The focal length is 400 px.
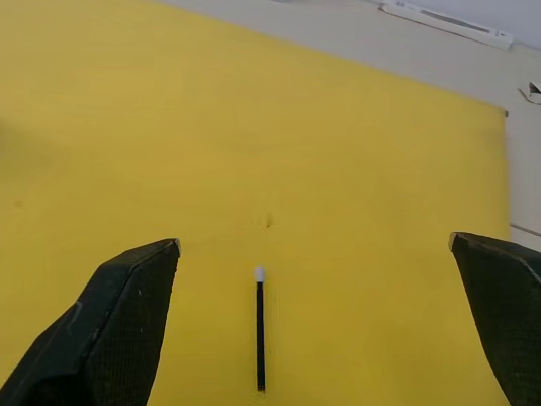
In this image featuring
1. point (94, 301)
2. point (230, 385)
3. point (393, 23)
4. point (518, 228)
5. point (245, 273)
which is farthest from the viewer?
point (393, 23)

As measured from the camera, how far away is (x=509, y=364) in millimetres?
75

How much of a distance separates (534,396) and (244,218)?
154mm

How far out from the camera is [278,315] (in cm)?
16.7

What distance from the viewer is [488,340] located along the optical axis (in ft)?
0.27

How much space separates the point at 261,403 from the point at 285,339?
2.8 centimetres

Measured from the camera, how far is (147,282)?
0.260 ft

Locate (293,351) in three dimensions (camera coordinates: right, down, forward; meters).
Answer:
(0.009, 0.059, 0.156)

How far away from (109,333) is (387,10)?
24.55 inches

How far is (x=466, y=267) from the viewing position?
0.09m

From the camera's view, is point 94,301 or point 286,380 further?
point 286,380

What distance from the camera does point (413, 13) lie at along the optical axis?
22.07 inches

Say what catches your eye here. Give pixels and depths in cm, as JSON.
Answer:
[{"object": "dark match", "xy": [260, 328], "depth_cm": 16.0}]

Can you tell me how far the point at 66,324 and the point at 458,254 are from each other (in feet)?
0.29

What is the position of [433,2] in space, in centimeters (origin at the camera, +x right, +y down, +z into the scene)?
(23.6, -29.0, 55.5)

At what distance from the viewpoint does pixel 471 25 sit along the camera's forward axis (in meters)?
0.55

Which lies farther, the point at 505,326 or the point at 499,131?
the point at 499,131

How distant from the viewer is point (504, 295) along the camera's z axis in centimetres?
7.7
